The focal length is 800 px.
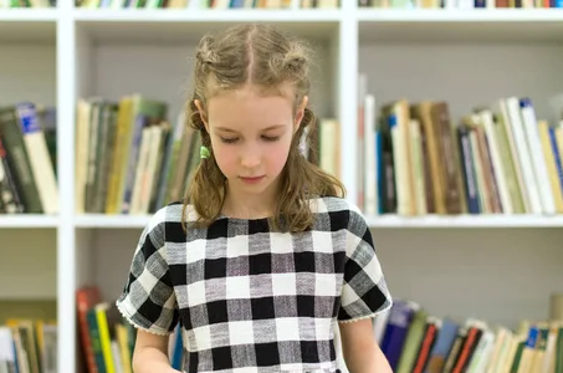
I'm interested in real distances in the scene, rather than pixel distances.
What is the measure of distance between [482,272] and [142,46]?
3.54 ft

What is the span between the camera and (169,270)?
108 centimetres

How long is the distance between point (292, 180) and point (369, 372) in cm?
28

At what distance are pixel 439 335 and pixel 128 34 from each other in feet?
3.41

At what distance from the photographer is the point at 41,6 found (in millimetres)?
1827

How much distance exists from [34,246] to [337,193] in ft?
3.92

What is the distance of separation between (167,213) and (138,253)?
0.22 ft

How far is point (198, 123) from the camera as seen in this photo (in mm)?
1073

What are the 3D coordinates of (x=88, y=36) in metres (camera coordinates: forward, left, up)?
(1.96, 0.48, 0.37)

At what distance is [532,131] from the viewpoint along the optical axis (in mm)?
1842

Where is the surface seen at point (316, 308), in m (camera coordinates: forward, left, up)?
(1.07, -0.05, -0.16)

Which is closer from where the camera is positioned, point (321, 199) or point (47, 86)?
point (321, 199)

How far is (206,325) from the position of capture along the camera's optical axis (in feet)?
3.48

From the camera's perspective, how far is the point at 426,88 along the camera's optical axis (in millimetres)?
2125

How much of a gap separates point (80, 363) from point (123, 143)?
0.53m

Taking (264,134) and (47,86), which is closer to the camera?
(264,134)

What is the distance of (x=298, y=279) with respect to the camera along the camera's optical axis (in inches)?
42.2

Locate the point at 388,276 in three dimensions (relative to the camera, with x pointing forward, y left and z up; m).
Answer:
(2.12, -0.28, -0.24)

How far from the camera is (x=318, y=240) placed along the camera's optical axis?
1.09 m

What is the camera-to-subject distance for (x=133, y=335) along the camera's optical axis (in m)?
1.83
